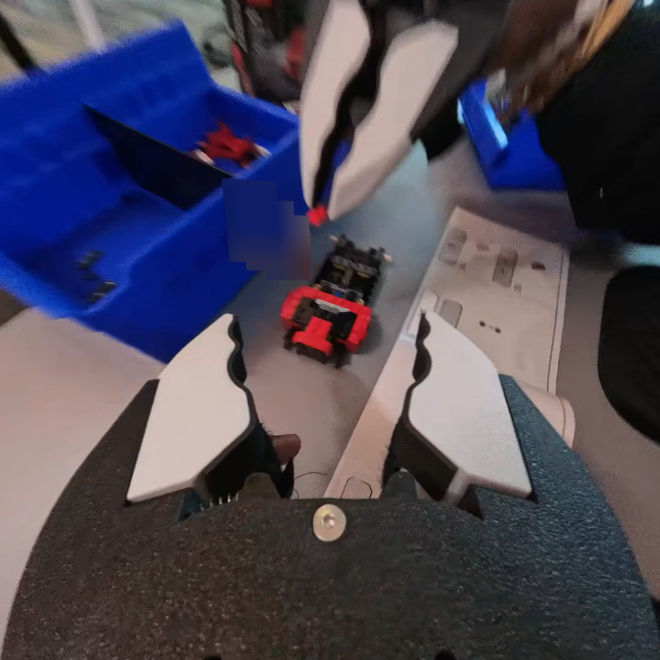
Ranking the spot at (356, 96) and the spot at (163, 21) by depth, the farther comes out as the spot at (163, 21).
From the viewpoint of this photo, the spot at (128, 132) is 9.3 in away.
The vector from the spot at (163, 21) to the spot at (188, 14) has a length of 10.7 in.
Taking depth into account, the spot at (278, 414) and the spot at (353, 151) are 6.8 in apart.
Seen from the camera, of the spot at (249, 530) and the spot at (278, 414) the further one is the spot at (278, 414).
Comparing the spot at (188, 14) and the spot at (353, 151), the more distant object is the spot at (188, 14).
